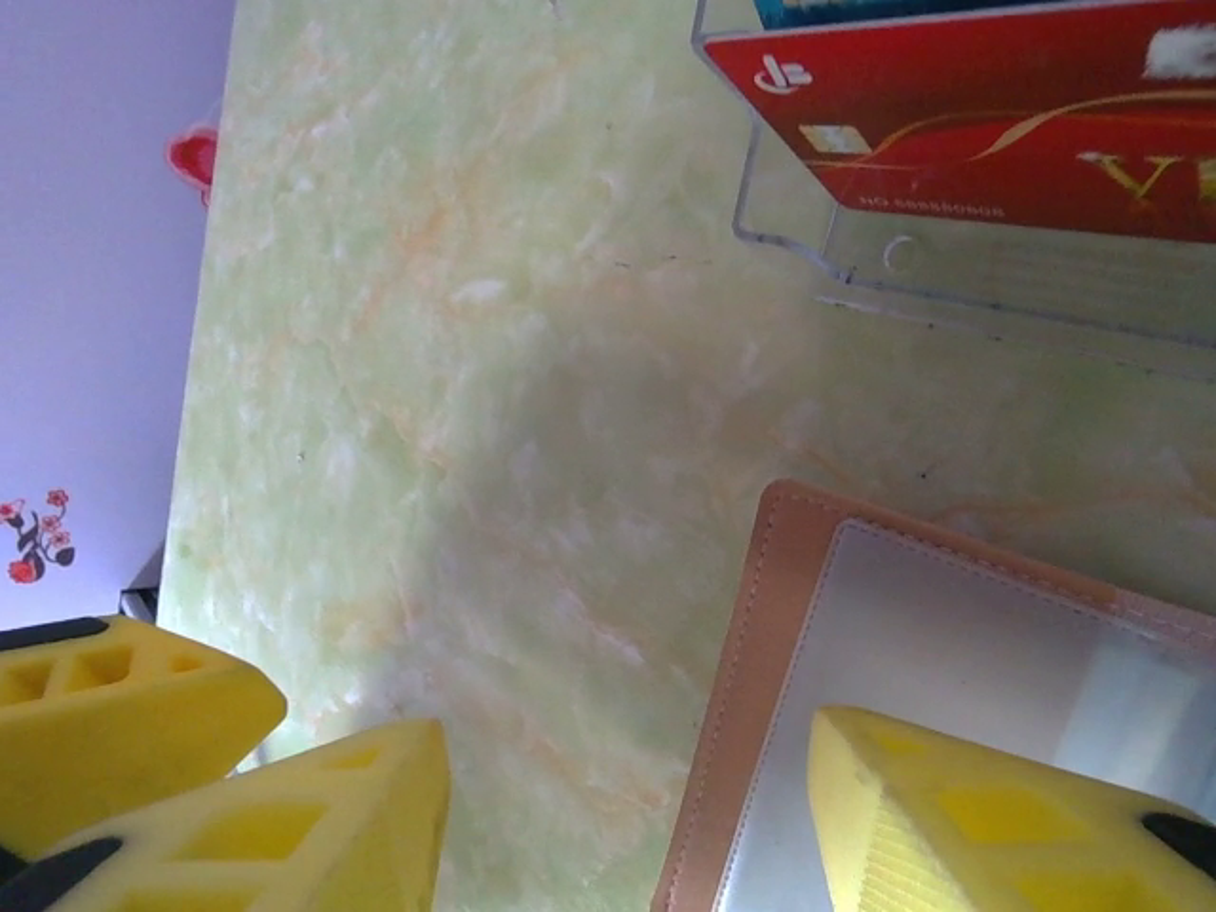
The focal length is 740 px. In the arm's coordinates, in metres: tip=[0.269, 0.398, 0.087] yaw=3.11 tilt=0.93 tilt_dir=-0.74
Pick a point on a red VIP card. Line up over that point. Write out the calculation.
Red VIP card: at (1057, 114)
Where the gripper would land: (858, 679)
Offset right in the image ≈ 0.047 m
Offset up in the image ≈ 0.079 m
Image right, in the arm's axes = (cos(yaw), sin(yaw)) = (cos(3.11), sin(3.11)) = (-1.000, 0.032)
Image up, in the arm's axes = (-sin(yaw), cos(yaw)) = (-0.032, -1.000)
Move = offset right * image right + offset up * image up = 0.047 * (-1.000, 0.032) + 0.079 * (-0.032, -1.000) = (-0.050, -0.077) m
Target = tip + move = (0.269, 0.398) + (-0.050, -0.077) = (0.219, 0.321) m
Distance to move = sqrt((-0.050)^2 + (-0.077)^2) = 0.092 m
Lined up to begin with (within 0.02 m)? 0.092 >= 0.02, so no
